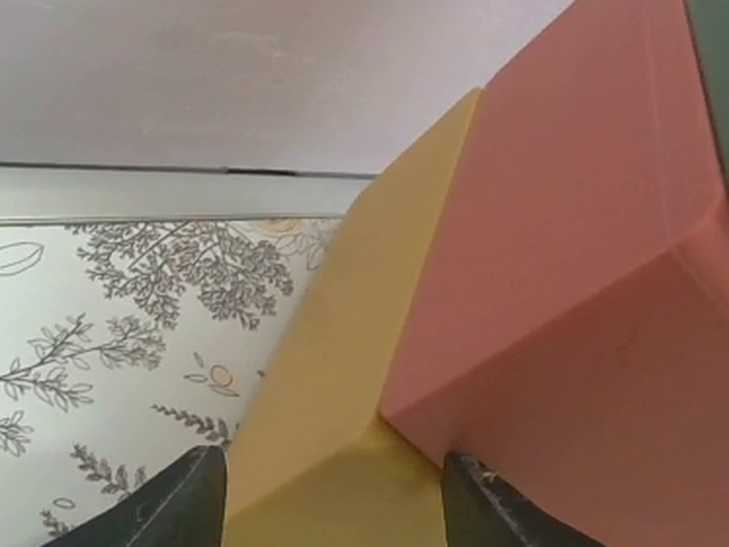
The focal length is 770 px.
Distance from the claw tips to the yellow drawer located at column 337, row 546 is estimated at 3.5 cm.
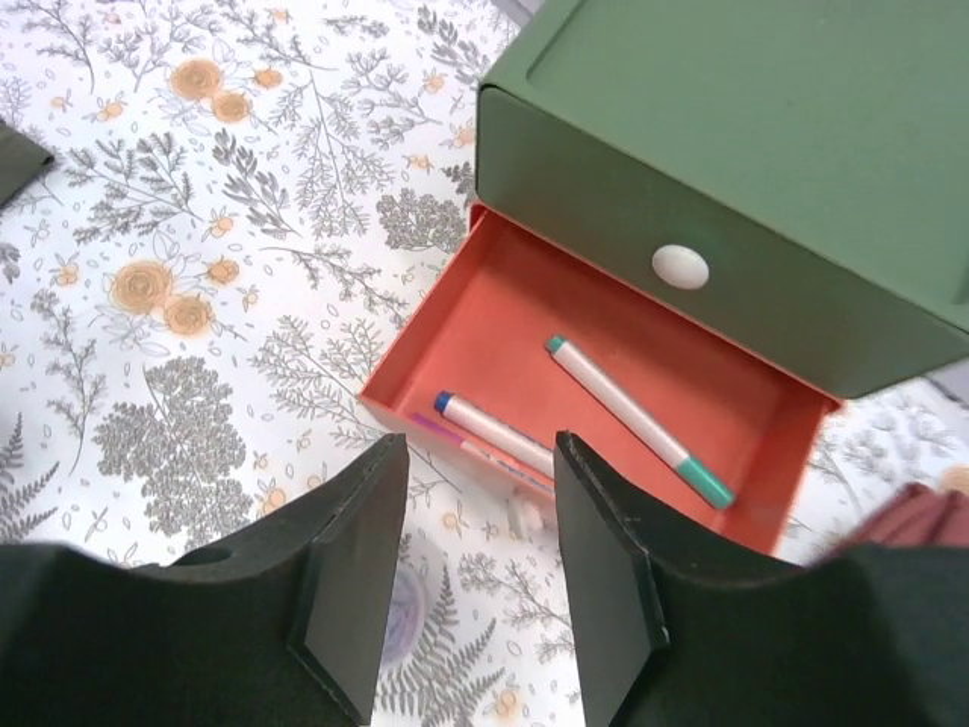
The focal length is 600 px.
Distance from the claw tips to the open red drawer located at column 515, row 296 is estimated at 19.5 cm.
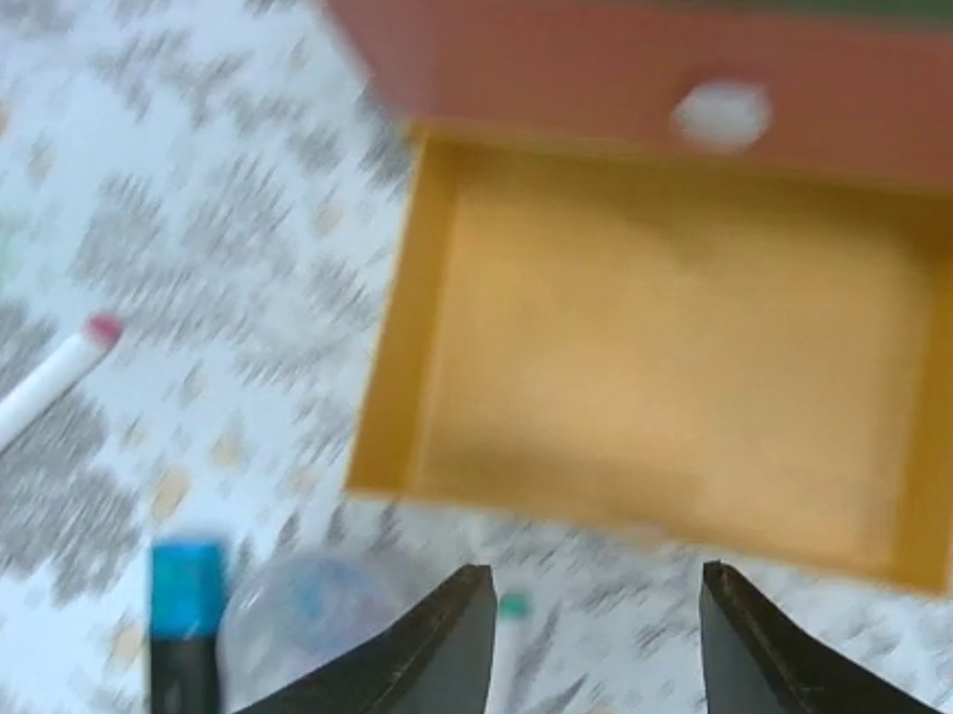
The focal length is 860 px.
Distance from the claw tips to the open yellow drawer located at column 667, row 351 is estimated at 18.2 cm.
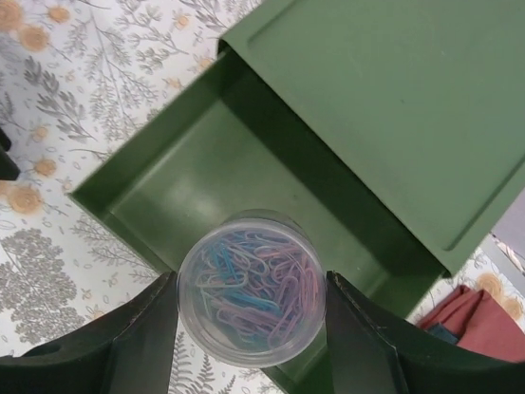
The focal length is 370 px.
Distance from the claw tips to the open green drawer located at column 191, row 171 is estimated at 13.5 cm.
